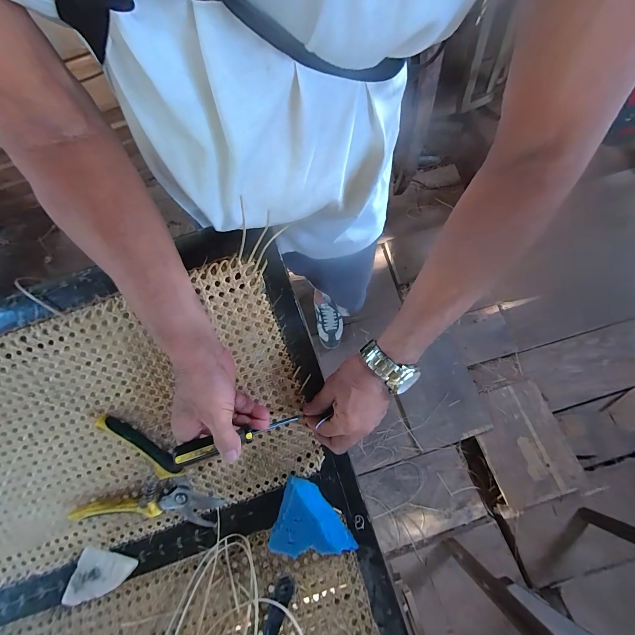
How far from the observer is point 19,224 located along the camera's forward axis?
1.391m

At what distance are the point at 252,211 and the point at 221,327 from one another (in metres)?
0.143

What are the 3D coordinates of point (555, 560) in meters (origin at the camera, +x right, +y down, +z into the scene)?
(0.791, 0.809, 1.002)

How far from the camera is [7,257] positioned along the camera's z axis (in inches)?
53.80

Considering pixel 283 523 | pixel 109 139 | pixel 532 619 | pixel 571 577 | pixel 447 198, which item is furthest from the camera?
pixel 447 198

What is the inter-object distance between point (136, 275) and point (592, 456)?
1536 mm

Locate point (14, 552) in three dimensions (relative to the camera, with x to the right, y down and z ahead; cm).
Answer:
(-39.4, 30.5, 39.2)

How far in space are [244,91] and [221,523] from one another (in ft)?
1.554

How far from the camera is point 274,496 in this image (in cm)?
40.8

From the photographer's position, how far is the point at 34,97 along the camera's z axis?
0.731 ft

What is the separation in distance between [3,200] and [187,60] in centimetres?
177.5

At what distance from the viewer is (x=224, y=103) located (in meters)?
0.210

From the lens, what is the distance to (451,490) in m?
1.071

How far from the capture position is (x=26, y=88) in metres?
0.216

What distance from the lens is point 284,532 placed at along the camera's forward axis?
34.9cm

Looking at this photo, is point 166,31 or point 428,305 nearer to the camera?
point 166,31

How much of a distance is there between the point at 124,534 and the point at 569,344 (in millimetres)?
1525

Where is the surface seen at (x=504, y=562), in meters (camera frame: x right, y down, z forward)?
(0.621, 0.811, 1.000)

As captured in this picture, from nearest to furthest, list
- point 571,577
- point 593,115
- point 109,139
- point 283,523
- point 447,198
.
point 593,115
point 109,139
point 283,523
point 571,577
point 447,198

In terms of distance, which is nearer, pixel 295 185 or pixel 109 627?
pixel 295 185

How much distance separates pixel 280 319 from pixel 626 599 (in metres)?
1.304

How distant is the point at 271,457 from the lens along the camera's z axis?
41.1 centimetres
